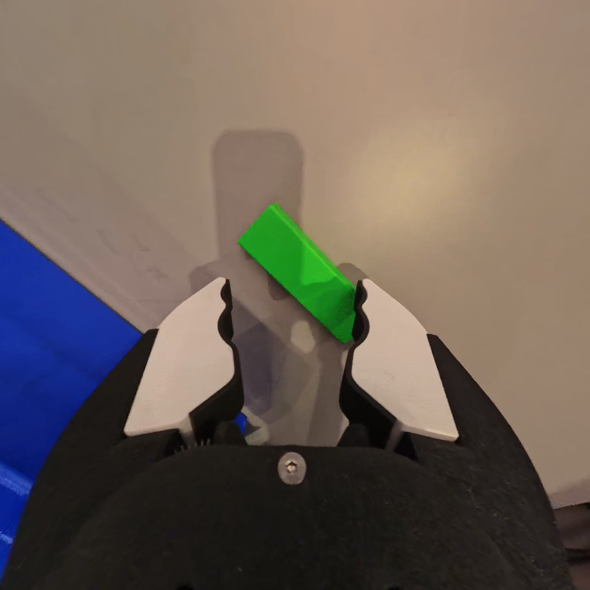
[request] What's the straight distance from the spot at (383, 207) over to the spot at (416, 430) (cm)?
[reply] 11.2 centimetres
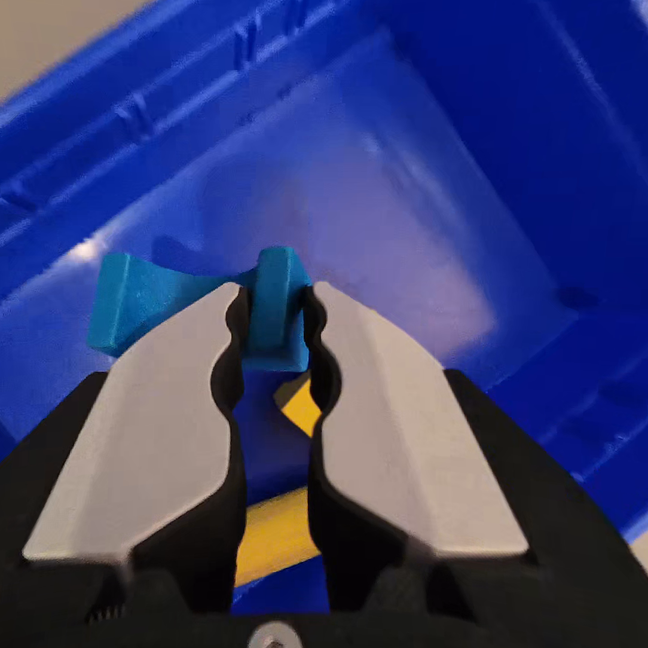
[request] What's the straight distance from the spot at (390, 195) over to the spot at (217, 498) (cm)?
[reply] 20.2 centimetres
